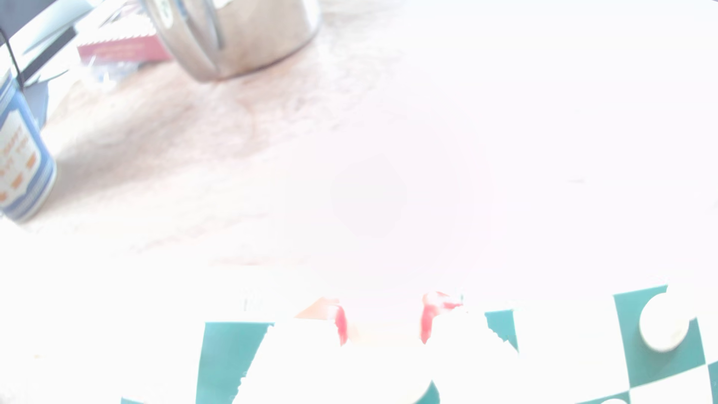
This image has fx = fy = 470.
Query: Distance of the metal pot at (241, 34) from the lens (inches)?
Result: About 9.6in from the camera.
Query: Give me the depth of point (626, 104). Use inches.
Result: Somewhere near 8.0in.
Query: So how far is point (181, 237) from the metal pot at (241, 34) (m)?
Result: Straight line: 0.128m.
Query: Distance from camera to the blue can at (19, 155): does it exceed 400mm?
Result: No.
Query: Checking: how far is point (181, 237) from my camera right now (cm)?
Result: 19.1cm, roughly.
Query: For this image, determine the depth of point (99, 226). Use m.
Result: Roughly 0.206m.
